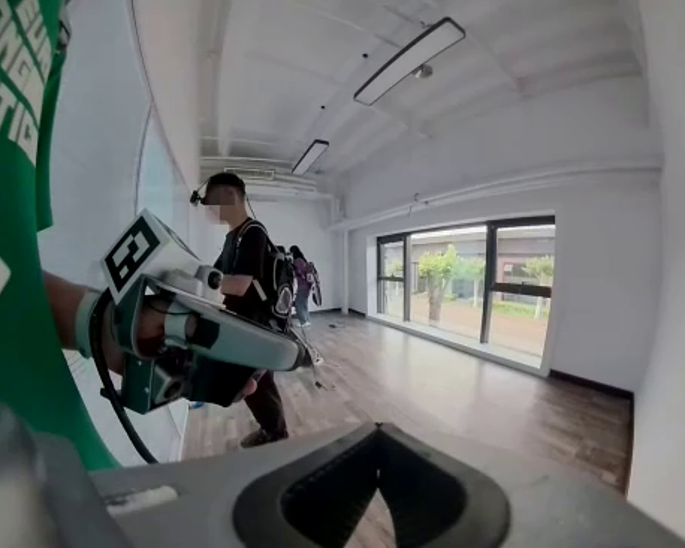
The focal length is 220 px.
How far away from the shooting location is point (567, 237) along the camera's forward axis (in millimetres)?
1545

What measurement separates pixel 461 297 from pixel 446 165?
1820mm

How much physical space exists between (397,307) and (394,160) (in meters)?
2.568

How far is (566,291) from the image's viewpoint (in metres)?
1.540

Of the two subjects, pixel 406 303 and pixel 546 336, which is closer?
pixel 546 336

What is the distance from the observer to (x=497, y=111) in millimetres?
2030

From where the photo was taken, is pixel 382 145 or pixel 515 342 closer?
pixel 515 342

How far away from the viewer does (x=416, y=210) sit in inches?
126.17

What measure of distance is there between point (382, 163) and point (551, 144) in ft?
8.929

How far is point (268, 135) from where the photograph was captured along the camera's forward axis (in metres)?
3.536

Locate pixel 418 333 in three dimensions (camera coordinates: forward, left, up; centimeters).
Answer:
(320.2, -113.7, -88.7)

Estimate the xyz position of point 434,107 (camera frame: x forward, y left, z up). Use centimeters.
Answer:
(253.3, -110.3, 223.6)

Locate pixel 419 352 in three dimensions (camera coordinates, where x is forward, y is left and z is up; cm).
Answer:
(260.4, -95.8, -98.2)

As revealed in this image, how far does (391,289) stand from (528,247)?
8.187 ft

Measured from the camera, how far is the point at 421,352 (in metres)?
2.600

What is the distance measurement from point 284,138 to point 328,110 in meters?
1.051

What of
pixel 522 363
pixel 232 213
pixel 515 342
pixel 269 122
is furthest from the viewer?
pixel 269 122

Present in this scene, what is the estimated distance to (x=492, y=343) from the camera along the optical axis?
239.8cm

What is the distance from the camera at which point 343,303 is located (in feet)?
16.232

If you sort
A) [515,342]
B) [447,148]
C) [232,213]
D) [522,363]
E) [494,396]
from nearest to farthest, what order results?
[232,213] → [494,396] → [522,363] → [515,342] → [447,148]

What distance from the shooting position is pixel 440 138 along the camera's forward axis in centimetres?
277.4

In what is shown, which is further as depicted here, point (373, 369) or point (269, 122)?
point (269, 122)

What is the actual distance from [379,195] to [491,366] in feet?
10.699
